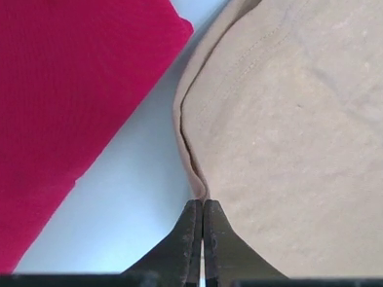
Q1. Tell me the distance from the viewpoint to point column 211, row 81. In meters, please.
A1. 0.187

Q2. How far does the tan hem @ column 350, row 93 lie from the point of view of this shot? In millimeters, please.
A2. 218

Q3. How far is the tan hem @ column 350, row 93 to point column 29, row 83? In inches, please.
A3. 6.7

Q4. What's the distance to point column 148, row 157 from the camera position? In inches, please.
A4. 7.4

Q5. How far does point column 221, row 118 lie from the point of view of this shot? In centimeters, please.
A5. 19.5

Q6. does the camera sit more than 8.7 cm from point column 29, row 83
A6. yes

